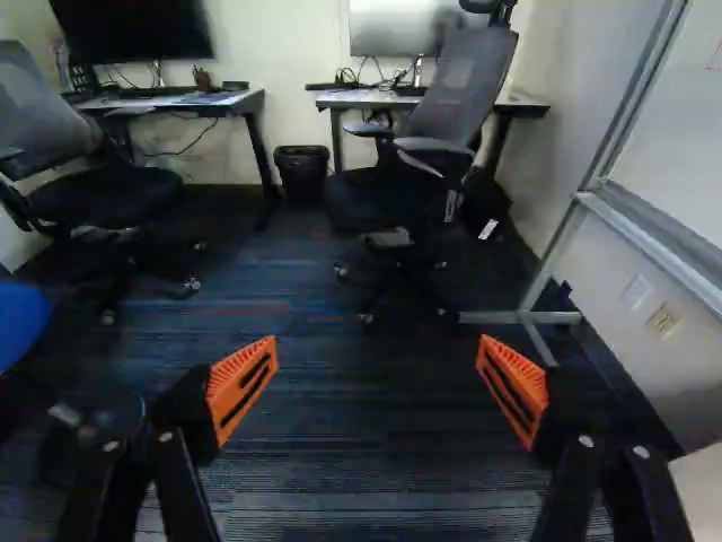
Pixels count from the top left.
Comparing the wastebasket at <302, 175> with the office chair at <451, 101>, the nearer to the camera is the office chair.
Ranking the point at <674, 254> and the point at <417, 356> by depth, the farther comes out as the point at <417, 356>.
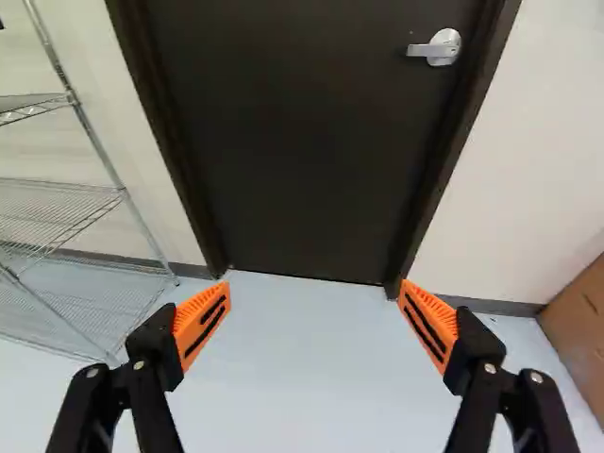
Comparing the silver lever handle at <435, 48> with the point at <324, 310>, the nearer to the camera is the silver lever handle at <435, 48>.
Ranking the point at <161, 280> and the point at <435, 247> by depth, the farther comes out as the point at <161, 280>.
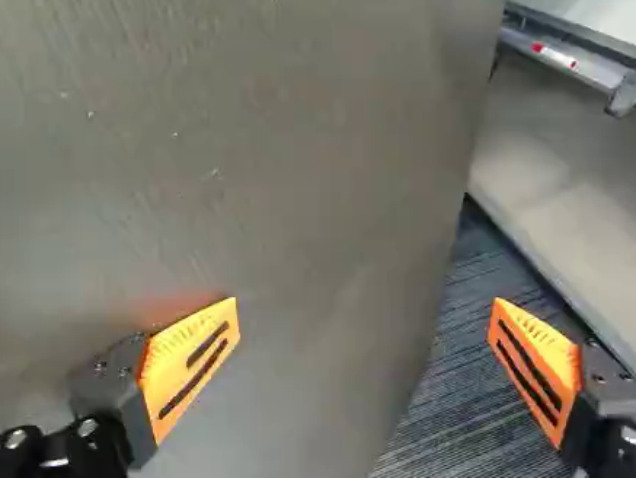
Comparing the point at <497, 452> with the point at <558, 223>, the nearer to the camera is the point at <497, 452>.
Ranking the point at <611, 64> and the point at <502, 400> by depth, the farther comes out as the point at <502, 400>.
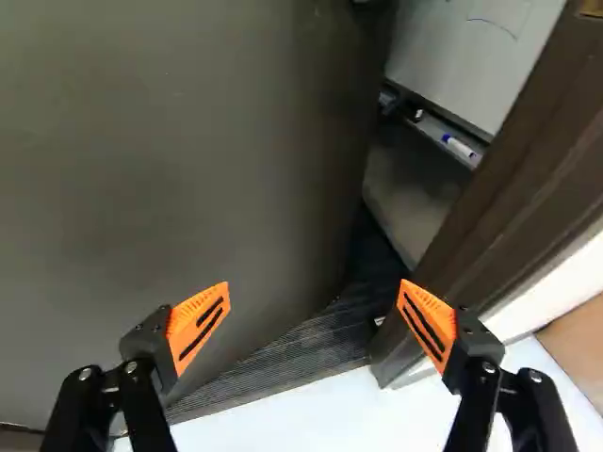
Comparing the whiteboard tray at <433, 127> with the dark door at <170, 169>, the nearer to the camera is the dark door.
Ranking the point at <422, 209> and the point at <208, 205> by depth, the farther comes out as the point at <422, 209>.
